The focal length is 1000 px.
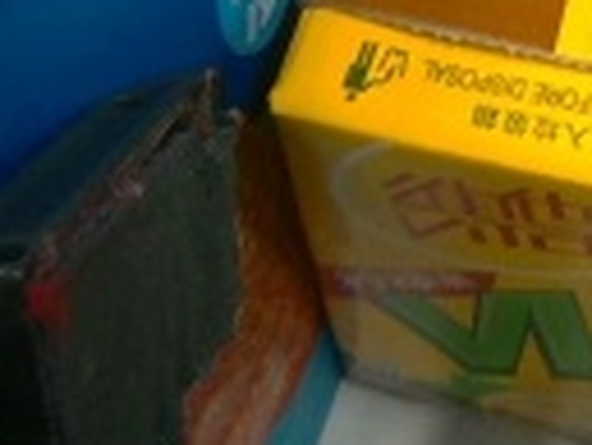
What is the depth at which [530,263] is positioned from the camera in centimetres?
10.9

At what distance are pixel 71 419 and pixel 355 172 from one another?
1.58 inches

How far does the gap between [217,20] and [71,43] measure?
0.02m

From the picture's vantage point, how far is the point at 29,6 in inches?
3.13

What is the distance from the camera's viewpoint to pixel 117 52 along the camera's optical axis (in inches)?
3.42

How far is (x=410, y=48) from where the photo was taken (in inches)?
3.60

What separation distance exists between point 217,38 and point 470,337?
0.06 m

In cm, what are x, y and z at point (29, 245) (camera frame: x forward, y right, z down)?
(6.3, -1.5, 0.1)

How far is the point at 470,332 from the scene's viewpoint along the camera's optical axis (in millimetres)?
136

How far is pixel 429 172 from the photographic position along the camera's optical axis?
0.304 ft

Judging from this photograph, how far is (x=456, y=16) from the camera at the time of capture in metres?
0.09

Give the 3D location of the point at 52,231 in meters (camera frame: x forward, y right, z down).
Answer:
(0.064, -0.014, 0.000)

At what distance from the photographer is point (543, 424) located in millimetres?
171

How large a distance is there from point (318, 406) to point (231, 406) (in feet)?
0.15

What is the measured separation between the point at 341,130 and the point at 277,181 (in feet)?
0.09

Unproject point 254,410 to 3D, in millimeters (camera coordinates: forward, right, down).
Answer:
(147, -5, 26)

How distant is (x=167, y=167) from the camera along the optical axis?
2.98 inches

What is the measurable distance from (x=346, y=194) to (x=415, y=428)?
9.2 centimetres
